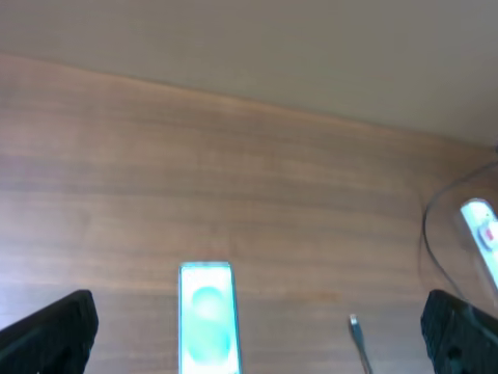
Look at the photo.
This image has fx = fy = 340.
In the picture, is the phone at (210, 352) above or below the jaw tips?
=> below
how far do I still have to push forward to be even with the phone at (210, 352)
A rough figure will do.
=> 0.20 metres
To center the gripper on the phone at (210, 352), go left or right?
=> left
